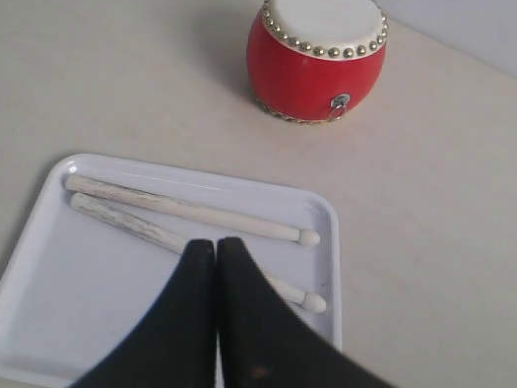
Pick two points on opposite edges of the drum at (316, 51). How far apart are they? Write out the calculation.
True span ≈ 13.0 cm
Edges: (248, 40), (382, 62)
Apparent span = √((382 − 248)² + (62 − 40)²) = 136 px
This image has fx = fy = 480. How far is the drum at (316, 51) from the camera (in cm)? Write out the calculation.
Depth = focal length × true span ÷ apparent span = 480 × 13.0 ÷ 136 = 45.9 cm
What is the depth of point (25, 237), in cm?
40.2
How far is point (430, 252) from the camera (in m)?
0.427
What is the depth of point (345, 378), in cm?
6.3
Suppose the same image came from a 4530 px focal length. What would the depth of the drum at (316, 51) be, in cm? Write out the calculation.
Depth = focal length × true span ÷ apparent span = 4530 × 13.0 ÷ 136 = 433.0 cm
